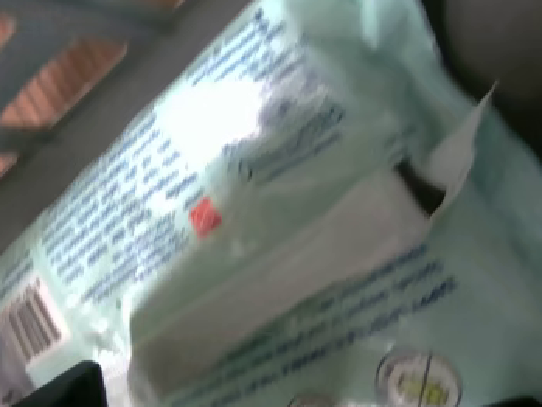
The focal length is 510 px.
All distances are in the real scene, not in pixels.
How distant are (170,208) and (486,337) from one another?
0.058 metres

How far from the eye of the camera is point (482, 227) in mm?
76

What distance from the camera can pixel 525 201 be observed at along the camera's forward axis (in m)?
0.078

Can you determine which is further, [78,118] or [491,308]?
[78,118]

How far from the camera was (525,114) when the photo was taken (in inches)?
3.34

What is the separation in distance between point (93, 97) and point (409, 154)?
0.059 metres

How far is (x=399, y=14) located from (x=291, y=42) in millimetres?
18

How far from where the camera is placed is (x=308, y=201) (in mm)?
83

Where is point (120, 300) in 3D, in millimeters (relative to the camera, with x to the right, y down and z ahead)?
(-30, 19, 100)

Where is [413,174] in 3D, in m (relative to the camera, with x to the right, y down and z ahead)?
(0.022, -0.004, 0.077)

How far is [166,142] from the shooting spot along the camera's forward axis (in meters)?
0.092

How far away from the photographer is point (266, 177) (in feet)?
0.278

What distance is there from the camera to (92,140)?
104 millimetres

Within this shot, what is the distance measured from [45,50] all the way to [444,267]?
0.225ft

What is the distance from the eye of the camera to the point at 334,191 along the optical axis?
8.1cm

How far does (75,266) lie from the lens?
104 mm

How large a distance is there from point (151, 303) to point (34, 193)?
0.040 m

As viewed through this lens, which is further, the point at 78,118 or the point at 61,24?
the point at 78,118

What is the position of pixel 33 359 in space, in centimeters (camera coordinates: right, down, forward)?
(-5.4, 3.5, 11.4)

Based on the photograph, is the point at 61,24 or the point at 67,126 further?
the point at 67,126

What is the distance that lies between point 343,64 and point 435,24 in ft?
0.065
